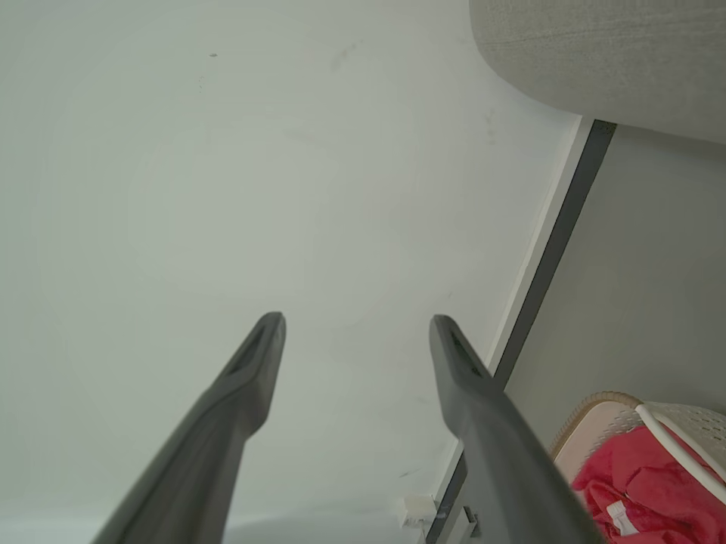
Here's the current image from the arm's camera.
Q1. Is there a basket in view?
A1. Yes, there is a basket at the lower right.

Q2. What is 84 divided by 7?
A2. It's 12.

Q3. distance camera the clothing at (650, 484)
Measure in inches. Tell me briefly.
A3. Looks like 14 inches.

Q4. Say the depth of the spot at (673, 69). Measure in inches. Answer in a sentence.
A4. It's roughly 8 inches from the lens.

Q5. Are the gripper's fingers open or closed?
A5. The gripper's fingers are open.

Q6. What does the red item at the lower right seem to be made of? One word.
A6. Fabric

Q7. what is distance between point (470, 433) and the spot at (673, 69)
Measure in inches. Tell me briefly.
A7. About 9 inches apart.

